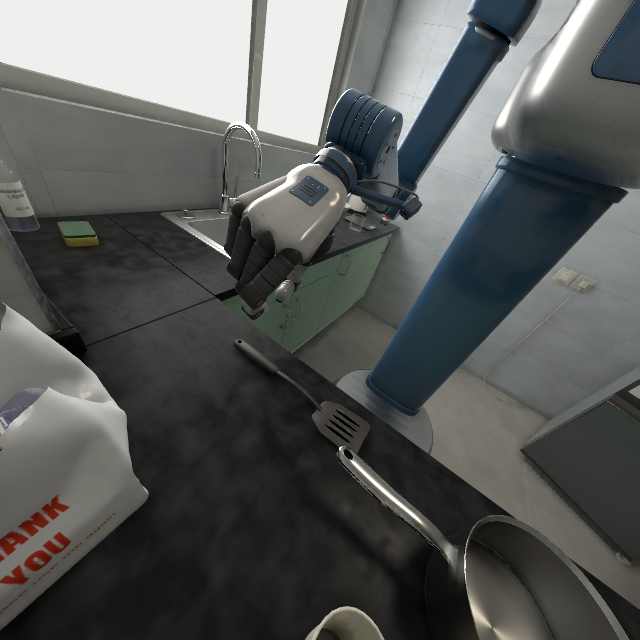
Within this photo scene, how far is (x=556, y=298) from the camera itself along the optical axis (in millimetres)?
1541

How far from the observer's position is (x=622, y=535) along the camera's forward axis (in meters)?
1.165

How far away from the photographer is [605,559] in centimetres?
117.3

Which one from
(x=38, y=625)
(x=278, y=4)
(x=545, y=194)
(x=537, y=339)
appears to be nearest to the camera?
(x=38, y=625)

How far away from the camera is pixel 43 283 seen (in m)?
0.519

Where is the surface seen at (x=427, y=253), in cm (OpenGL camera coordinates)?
(83.6, 51.7, -185.1)

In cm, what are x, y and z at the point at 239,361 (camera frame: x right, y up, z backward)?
(-16.8, -8.6, -49.5)

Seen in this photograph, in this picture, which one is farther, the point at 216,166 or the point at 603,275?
the point at 603,275

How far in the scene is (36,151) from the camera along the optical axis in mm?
640

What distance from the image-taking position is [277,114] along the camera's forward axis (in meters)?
1.244

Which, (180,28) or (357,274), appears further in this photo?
(357,274)

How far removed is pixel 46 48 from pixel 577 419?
248.4 cm

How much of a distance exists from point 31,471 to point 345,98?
47.6 centimetres

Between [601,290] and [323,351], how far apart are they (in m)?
1.737

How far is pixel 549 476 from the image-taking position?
4.528 ft

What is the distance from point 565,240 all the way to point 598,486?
4.705 feet

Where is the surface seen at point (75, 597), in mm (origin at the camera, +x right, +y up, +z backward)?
(-238, -270, -232)

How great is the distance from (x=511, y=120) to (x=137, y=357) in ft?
2.940

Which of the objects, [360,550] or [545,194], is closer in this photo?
[360,550]

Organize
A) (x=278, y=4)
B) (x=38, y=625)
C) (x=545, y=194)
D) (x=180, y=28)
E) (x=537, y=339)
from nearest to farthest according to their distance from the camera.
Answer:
(x=38, y=625) < (x=545, y=194) < (x=180, y=28) < (x=278, y=4) < (x=537, y=339)

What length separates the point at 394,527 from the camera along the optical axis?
343 mm

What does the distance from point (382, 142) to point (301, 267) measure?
19.0 cm

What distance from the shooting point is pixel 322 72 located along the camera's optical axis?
4.370 ft
